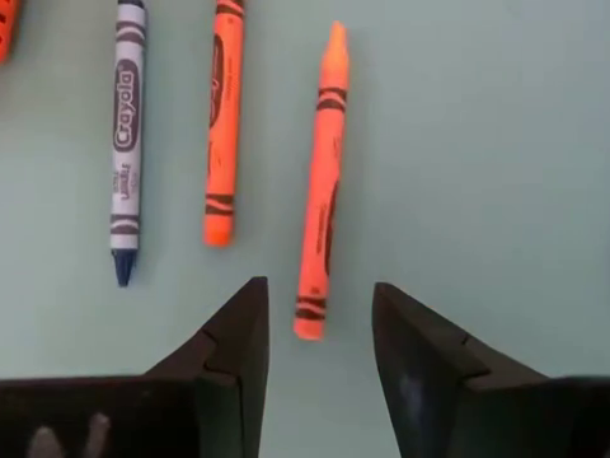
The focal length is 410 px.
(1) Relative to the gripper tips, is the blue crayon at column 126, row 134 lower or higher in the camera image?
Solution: Higher
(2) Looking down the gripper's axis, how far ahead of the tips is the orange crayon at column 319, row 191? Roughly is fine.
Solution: 1 in
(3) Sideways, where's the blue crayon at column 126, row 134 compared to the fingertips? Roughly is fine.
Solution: 2 in left
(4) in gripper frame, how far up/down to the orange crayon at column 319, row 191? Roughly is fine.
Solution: 1 in up
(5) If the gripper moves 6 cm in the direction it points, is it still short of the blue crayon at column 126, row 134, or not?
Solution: Nope
